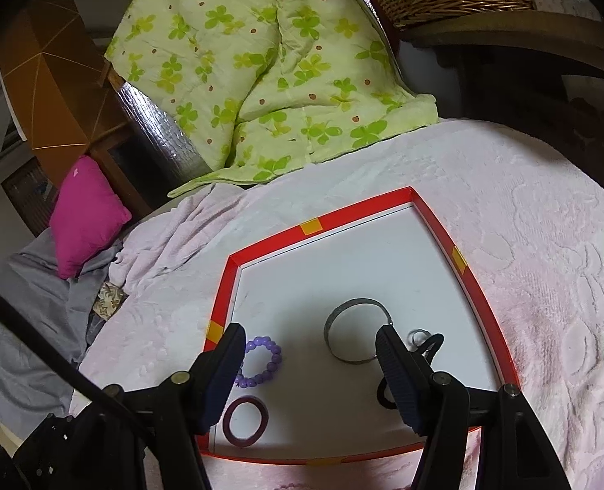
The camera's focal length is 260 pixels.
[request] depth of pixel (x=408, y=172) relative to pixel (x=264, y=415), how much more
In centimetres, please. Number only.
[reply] 18.9
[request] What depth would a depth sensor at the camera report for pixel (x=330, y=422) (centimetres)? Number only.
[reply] 16.1
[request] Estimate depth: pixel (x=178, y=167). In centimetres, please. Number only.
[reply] 95.4
